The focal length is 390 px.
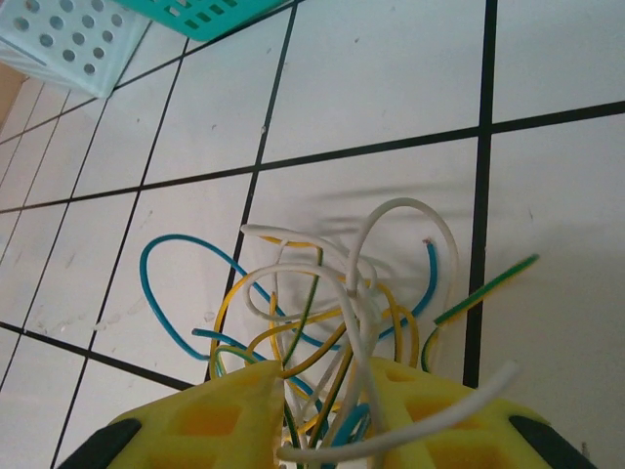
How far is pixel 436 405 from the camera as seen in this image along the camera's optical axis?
7.1 cm

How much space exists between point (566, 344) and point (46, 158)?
426 mm

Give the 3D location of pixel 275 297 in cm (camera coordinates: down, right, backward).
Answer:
(2.2, -1.4, -14.6)

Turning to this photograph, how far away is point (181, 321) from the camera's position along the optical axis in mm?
176

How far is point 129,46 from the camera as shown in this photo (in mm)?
311

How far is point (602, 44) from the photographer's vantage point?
110 mm

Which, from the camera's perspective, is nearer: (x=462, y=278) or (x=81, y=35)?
(x=462, y=278)

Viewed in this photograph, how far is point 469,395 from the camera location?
71 mm

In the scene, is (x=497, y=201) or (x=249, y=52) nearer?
(x=497, y=201)

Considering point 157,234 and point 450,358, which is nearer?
point 450,358

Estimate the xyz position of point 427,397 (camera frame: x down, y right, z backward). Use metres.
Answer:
(0.029, 0.021, -0.071)

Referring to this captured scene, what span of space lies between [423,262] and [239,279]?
0.259 ft

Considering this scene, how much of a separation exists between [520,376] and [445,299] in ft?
0.089

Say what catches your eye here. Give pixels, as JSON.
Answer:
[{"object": "cables", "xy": [322, 294]}]

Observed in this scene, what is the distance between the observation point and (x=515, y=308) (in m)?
0.101

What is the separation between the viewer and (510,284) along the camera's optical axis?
10.4 centimetres

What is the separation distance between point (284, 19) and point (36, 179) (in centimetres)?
29.5

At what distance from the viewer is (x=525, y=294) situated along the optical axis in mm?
101
